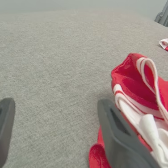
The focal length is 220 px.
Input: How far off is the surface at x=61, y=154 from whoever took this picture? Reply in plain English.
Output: From the viewpoint of this photo, the surface at x=61, y=154 is 159 millimeters away.
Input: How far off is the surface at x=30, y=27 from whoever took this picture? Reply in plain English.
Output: From the viewpoint of this photo, the surface at x=30, y=27 is 309 millimeters away.
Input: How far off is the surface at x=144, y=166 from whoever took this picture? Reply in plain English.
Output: From the viewpoint of this photo, the surface at x=144, y=166 is 70 millimeters away.
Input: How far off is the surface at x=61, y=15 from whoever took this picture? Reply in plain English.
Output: From the viewpoint of this photo, the surface at x=61, y=15 is 370 millimeters away.
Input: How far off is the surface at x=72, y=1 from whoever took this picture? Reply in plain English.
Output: From the viewpoint of this photo, the surface at x=72, y=1 is 791 millimeters away.
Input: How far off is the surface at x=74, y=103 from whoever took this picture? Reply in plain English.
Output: From the viewpoint of this photo, the surface at x=74, y=103 is 203 millimeters away.
